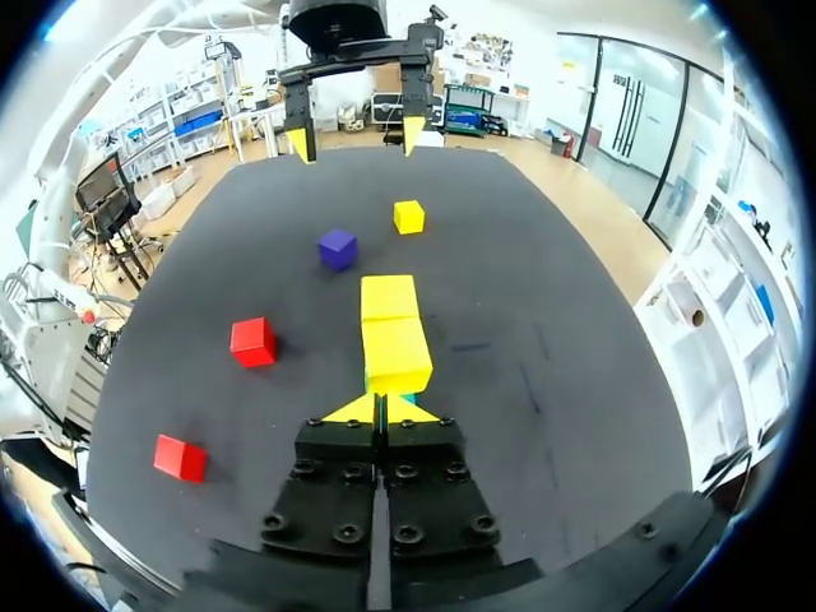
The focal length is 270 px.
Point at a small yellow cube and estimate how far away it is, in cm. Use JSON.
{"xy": [386, 296], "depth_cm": 14.7}
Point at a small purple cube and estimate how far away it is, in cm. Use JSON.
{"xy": [338, 245], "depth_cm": 27.1}
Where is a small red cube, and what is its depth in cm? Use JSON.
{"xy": [253, 338], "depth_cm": 19.6}
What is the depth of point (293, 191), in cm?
41.9
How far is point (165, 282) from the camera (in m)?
0.276
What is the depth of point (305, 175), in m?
0.464
